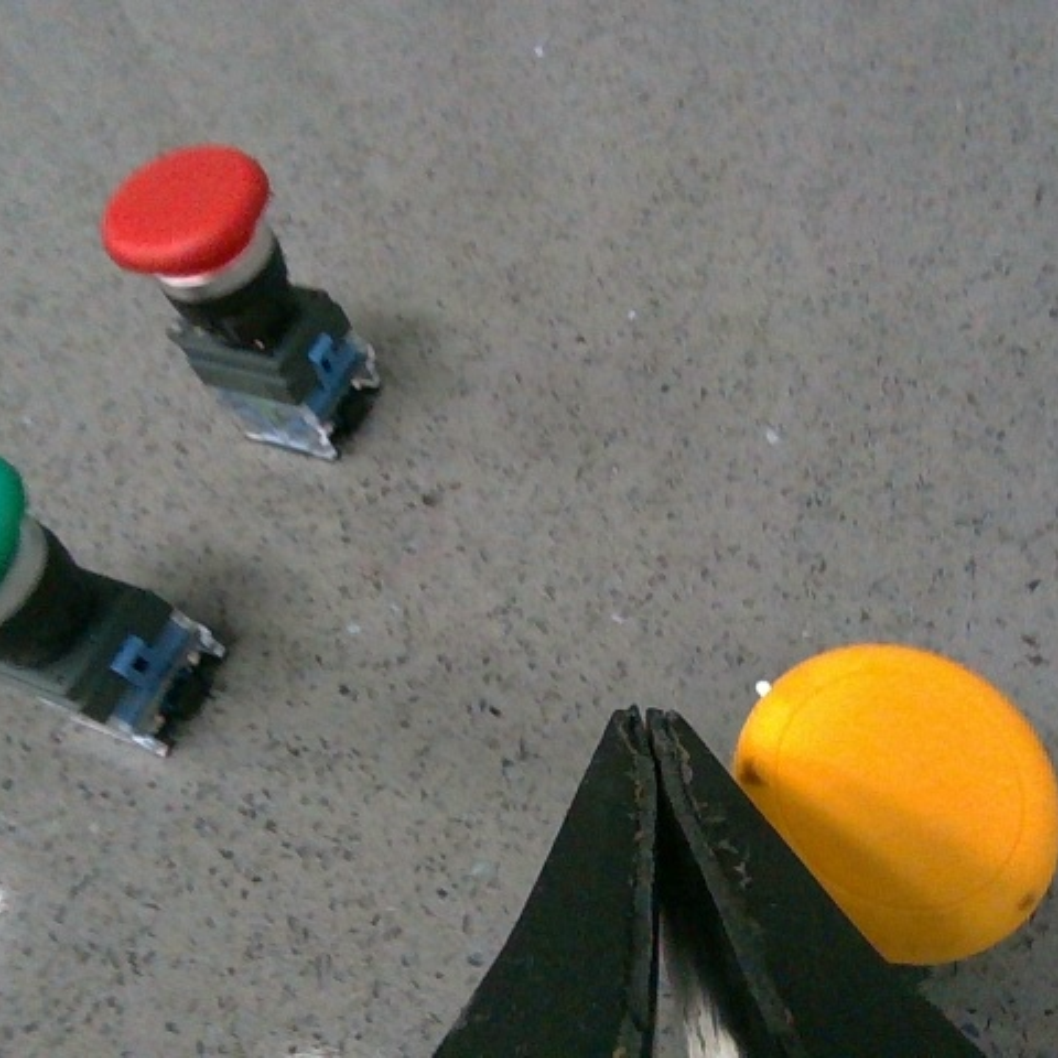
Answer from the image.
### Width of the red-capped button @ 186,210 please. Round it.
The red-capped button @ 186,210: about 3 cm.

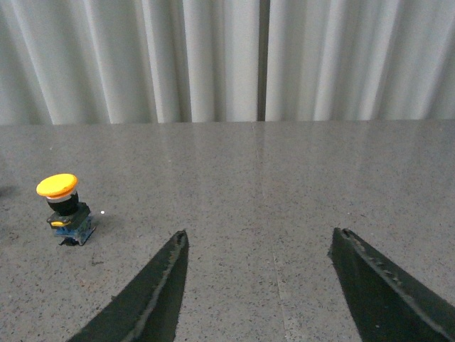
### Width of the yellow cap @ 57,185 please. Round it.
The yellow cap @ 57,185: about 4 cm.

